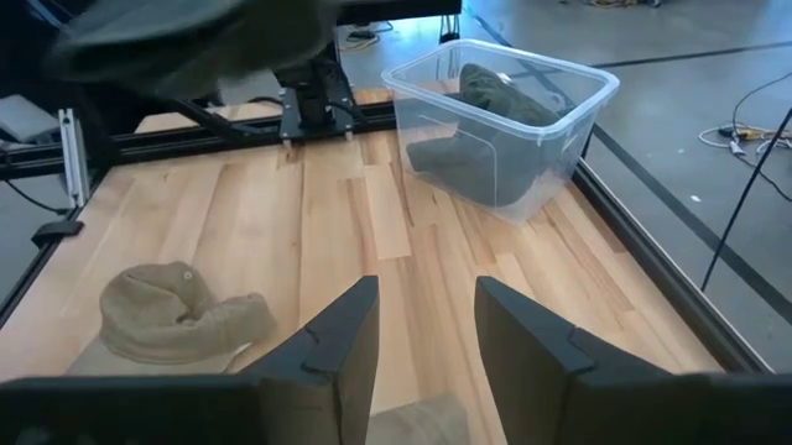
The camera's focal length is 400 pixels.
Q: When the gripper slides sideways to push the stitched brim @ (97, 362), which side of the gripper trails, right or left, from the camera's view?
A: Right
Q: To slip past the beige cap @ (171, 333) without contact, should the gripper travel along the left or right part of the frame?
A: Right
